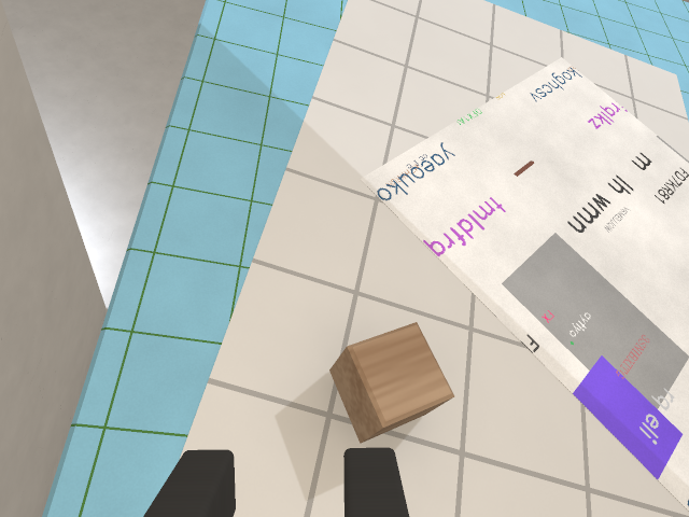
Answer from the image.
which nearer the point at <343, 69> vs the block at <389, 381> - The block at <389, 381>.
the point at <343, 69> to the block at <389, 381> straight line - 0.197 meters.
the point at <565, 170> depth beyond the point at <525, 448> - 0.094 meters.
